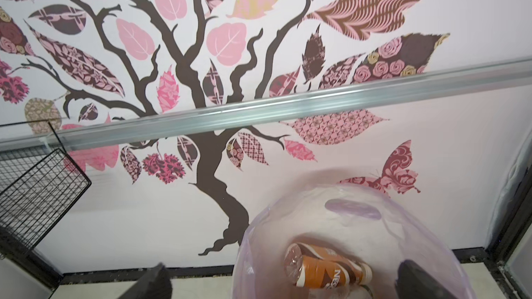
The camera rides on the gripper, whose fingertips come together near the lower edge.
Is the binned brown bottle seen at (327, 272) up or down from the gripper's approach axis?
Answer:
Move down.
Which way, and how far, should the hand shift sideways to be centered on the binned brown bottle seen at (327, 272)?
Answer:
My estimate is 6.4 cm to the right.
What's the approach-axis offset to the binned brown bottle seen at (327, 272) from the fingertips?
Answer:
About 17.3 cm along the axis.
